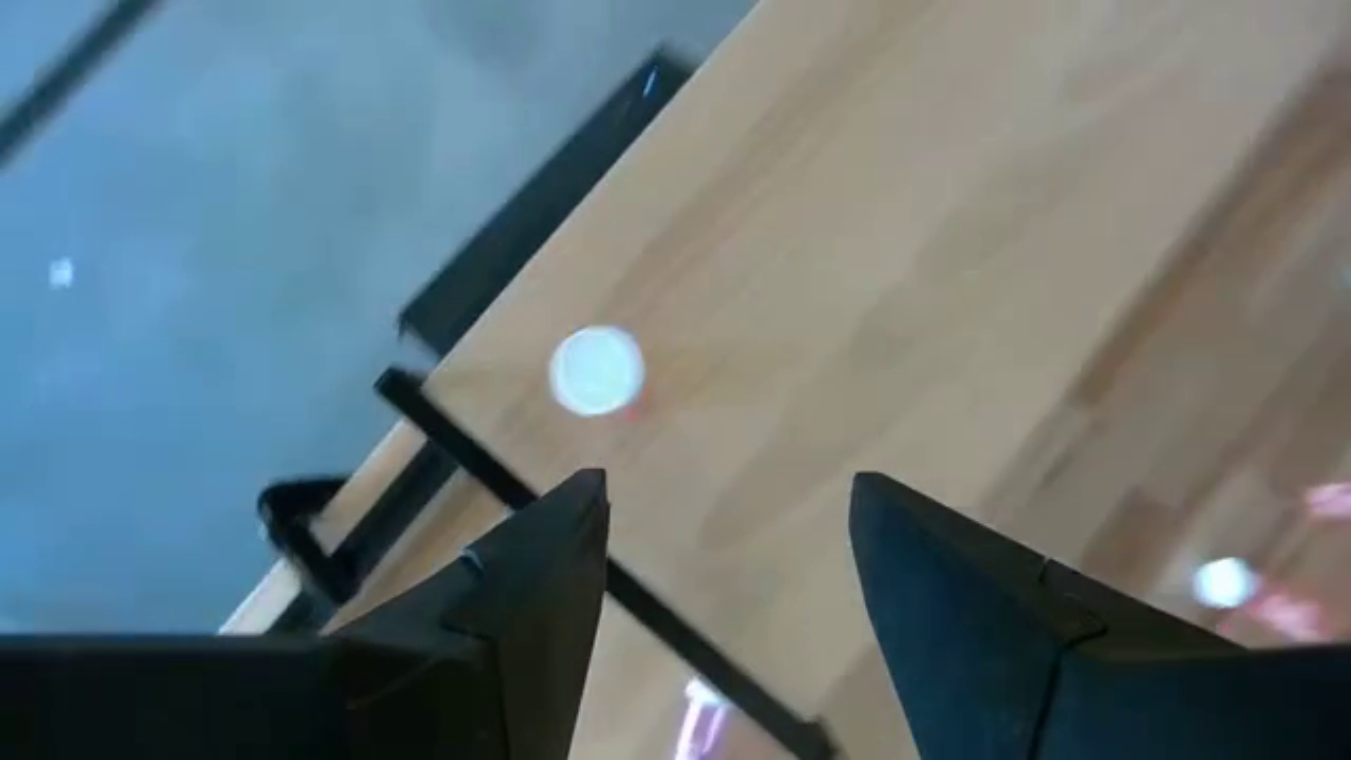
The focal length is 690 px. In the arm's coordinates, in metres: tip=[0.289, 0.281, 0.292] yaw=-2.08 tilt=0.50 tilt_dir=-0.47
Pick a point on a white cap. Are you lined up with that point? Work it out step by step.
White cap: at (598, 357)
Where the gripper would land: (718, 495)
Offset right in the picture: about -0.037 m
Offset up in the picture: about 0.042 m
Picture right, in the arm's axes = (cos(yaw), sin(yaw)) = (cos(-2.08), sin(-2.08)) = (-0.487, -0.873)
Picture up, in the arm's axes = (-sin(yaw), cos(yaw)) = (0.873, -0.487)
Move = offset right * picture right + offset up * picture up = -0.037 * (-0.487, -0.873) + 0.042 * (0.873, -0.487) = (0.055, 0.012) m
New position = tip + move = (0.289, 0.281) + (0.055, 0.012) = (0.344, 0.293) m
Distance to move = sqrt(0.055^2 + 0.012^2) = 0.056 m
Lined up (within 0.02 m)? 0.056 >= 0.02, so no
